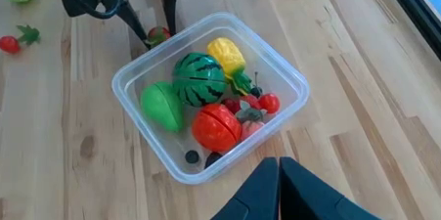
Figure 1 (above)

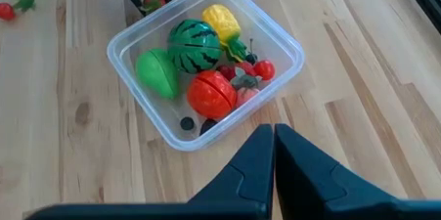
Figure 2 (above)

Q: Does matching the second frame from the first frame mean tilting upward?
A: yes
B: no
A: B
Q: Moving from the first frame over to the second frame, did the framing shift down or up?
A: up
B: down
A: B
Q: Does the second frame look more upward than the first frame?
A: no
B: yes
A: A
